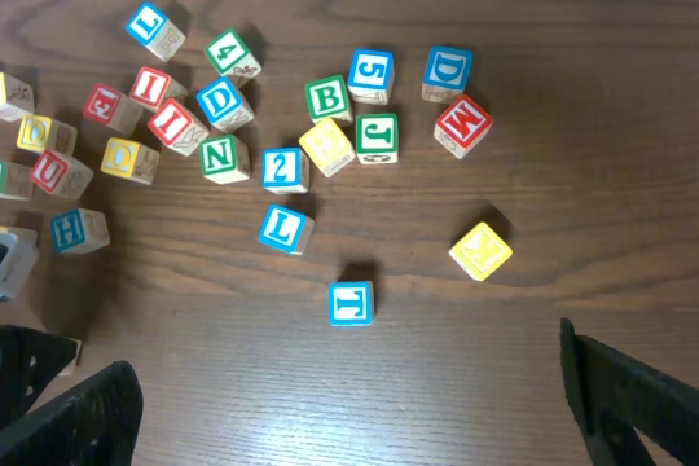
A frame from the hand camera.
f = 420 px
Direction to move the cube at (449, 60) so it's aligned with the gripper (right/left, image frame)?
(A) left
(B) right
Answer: (A) left
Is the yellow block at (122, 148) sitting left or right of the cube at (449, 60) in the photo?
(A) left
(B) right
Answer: (A) left
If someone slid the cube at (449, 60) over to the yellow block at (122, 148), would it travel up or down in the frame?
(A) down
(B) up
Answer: (A) down
